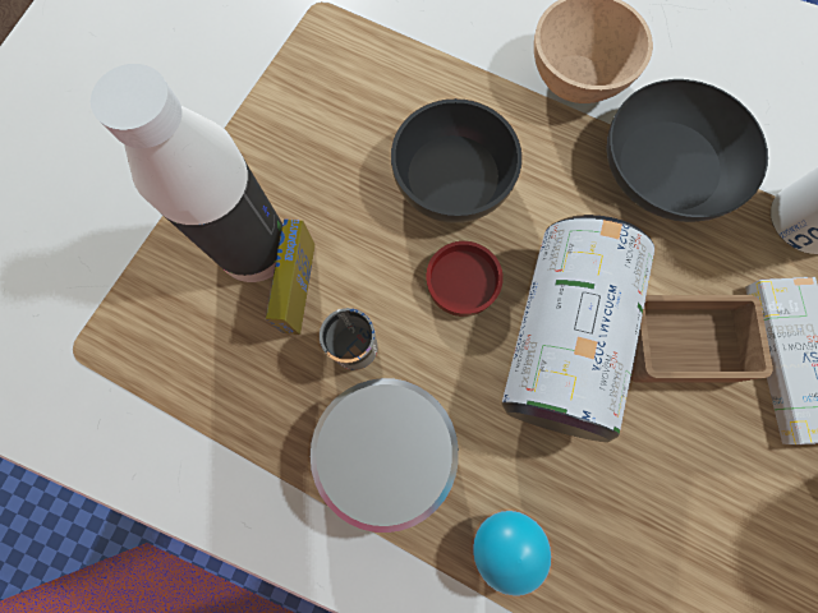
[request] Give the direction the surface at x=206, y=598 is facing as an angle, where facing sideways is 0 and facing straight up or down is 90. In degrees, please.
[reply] 0
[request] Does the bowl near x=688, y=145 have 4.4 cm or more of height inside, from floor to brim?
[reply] No
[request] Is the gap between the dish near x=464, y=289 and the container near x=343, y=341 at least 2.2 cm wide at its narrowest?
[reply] Yes
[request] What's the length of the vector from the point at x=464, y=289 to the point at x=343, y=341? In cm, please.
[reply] 8.9
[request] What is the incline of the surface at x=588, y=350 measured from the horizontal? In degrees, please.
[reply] 2
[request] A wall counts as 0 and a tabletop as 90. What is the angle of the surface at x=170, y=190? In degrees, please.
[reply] 21
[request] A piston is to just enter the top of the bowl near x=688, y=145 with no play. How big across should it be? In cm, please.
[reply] 10.3
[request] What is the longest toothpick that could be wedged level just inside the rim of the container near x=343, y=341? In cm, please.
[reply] 2.9
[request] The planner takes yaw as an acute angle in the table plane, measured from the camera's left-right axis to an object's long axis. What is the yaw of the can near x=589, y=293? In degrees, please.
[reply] 73
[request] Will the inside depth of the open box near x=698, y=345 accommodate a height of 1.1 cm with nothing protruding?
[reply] Yes
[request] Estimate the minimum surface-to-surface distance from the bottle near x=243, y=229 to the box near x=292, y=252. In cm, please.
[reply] 0.4
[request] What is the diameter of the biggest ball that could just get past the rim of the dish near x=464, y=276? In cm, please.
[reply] 4.5
